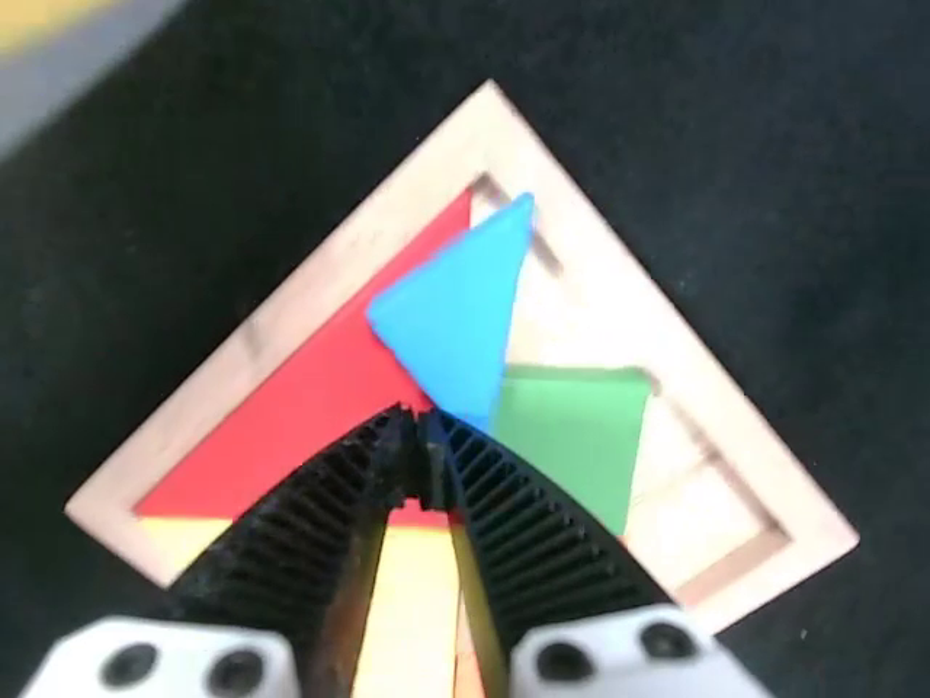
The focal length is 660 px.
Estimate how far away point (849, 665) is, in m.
0.170
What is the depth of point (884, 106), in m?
0.120
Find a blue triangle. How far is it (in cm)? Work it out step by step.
Position in the image: (441, 319)
Endpoints: (389, 288), (510, 313)
Apparent size = √((510 − 389)² + (313 − 288)²) = 124 px
Real size ≈ 2.3 cm
Distance = focal length × real size ÷ apparent size = 660 × 2.3 ÷ 124 = 12.2 cm
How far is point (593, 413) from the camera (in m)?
0.133
